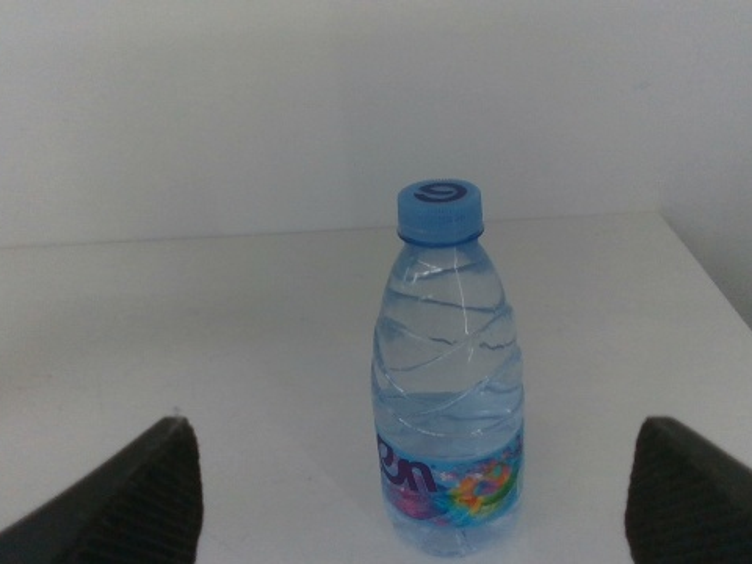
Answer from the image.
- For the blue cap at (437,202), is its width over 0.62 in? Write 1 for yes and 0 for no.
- 1
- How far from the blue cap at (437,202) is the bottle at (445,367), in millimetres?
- Approx. 64 mm
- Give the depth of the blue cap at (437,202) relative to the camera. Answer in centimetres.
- Approx. 24.9 cm
